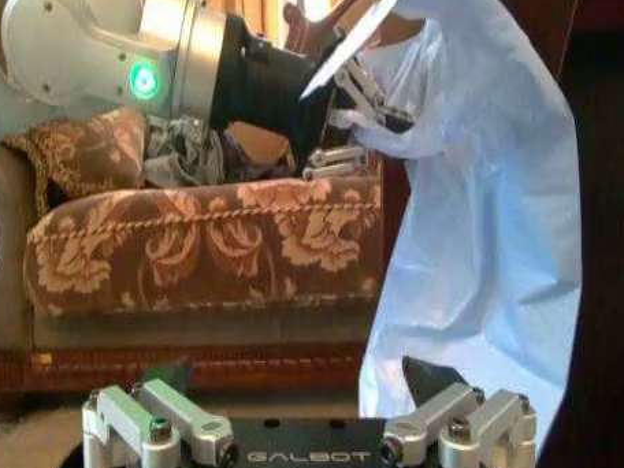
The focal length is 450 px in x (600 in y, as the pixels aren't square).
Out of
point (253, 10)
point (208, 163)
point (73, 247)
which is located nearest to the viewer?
point (73, 247)

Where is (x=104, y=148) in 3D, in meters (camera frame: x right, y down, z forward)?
(-0.590, -0.182, 1.215)

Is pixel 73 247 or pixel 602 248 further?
pixel 73 247

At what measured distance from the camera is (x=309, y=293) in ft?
3.429

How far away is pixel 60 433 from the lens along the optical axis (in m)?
1.128

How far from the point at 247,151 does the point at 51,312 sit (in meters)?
1.002

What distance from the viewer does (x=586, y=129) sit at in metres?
0.377

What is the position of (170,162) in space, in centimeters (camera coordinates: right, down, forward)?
(-49.7, -18.9, 152.0)

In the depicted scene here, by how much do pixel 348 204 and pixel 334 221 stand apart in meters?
0.046

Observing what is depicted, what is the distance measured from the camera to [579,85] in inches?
14.57

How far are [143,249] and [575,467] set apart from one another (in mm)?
905

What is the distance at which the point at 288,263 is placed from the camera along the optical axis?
1043 millimetres

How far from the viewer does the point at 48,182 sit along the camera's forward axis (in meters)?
1.137

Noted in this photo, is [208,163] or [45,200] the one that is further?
[208,163]

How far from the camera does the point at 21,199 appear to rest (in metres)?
1.104

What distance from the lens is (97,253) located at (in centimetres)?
103.6

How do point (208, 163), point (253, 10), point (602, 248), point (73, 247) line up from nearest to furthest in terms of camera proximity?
point (602, 248)
point (73, 247)
point (208, 163)
point (253, 10)

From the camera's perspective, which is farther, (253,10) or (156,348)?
(253,10)

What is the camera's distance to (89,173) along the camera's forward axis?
1.163 meters

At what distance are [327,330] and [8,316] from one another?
84.3 centimetres

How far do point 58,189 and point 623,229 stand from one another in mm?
1223

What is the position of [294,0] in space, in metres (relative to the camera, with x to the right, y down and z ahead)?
(-0.100, -0.988, 2.498)

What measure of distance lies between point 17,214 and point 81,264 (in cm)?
24.2
